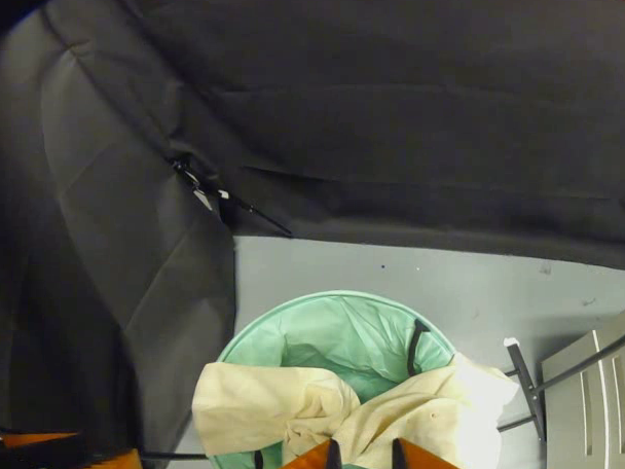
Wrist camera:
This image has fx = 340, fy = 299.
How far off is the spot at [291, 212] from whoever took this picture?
Around 100.8 centimetres.

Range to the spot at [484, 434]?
That's 26.5 centimetres.

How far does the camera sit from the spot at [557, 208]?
Looks like 75.4 centimetres.

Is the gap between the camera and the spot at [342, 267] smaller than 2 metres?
Yes

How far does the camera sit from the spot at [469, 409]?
The spot at [469, 409] sits about 28.8 centimetres away.

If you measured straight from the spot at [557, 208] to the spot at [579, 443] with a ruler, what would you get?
71.8 centimetres

